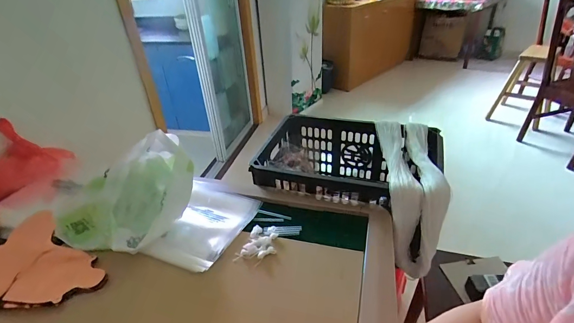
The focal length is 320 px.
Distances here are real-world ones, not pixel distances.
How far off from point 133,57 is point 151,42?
3.876 ft

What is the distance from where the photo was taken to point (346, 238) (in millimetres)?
618

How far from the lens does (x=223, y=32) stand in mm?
2099

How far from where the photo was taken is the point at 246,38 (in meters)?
2.62

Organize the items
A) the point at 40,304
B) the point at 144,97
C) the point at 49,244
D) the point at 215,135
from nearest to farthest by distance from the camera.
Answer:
the point at 40,304 → the point at 49,244 → the point at 144,97 → the point at 215,135

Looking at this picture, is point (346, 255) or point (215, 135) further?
point (215, 135)

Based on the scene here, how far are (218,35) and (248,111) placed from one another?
835 mm

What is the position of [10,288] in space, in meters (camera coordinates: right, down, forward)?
(-0.490, 0.225, 0.563)

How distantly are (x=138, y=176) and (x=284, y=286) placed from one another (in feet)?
1.41

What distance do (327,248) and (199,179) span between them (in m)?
0.39

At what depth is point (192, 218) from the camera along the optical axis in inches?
26.85

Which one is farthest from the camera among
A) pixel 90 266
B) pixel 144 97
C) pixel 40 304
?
pixel 144 97

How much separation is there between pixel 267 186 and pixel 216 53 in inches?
64.19

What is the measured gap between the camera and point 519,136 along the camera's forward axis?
2395 millimetres

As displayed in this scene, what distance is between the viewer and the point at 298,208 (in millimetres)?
708

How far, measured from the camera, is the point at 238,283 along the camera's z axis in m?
0.57

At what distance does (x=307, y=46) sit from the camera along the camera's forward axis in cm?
260.2

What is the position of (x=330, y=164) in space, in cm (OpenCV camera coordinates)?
(14.3, 1.0, 104.2)

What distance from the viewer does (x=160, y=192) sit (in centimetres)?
71.2

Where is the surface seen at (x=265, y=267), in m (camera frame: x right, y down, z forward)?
(-0.040, 0.195, 0.586)

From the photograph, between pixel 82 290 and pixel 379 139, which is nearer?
pixel 82 290

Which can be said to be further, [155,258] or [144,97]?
[144,97]

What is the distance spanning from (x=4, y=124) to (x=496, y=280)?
4.373ft
